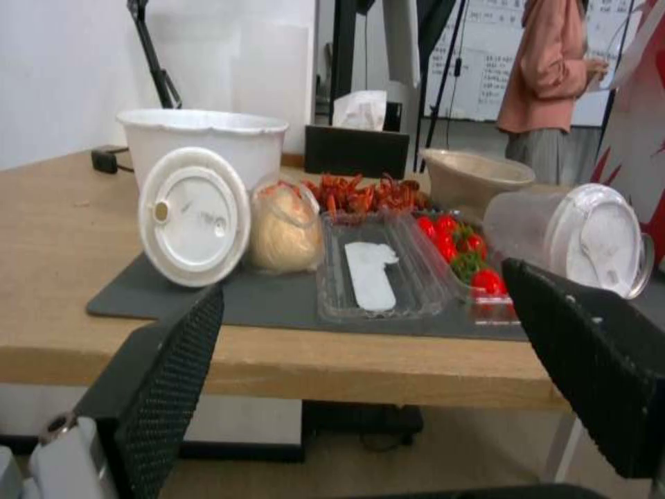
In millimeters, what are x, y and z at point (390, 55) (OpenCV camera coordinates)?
(260, -691, 1540)

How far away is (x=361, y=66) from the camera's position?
2.448 m

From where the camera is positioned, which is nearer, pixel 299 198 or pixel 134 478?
pixel 134 478

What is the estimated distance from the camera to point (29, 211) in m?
0.417

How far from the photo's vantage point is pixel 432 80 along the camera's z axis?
2488 millimetres

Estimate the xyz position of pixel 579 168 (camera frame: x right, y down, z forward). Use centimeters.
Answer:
(220.4, -59.6, 301.0)

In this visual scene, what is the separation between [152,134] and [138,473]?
0.376 metres

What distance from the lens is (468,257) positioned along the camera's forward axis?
333mm

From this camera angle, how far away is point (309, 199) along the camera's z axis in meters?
0.351

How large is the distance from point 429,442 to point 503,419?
352 mm

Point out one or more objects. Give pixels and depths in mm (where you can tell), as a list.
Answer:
- white-lidded cup [194,216]: 274 mm
- clear plastic tray [377,277]

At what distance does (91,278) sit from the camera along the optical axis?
0.305 metres

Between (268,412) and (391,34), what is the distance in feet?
4.098

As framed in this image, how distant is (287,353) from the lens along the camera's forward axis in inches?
9.21

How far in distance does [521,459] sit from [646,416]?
135.9 centimetres

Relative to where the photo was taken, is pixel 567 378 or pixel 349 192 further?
pixel 349 192

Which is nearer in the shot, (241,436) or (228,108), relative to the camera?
(228,108)

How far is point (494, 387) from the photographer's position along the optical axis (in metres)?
0.234
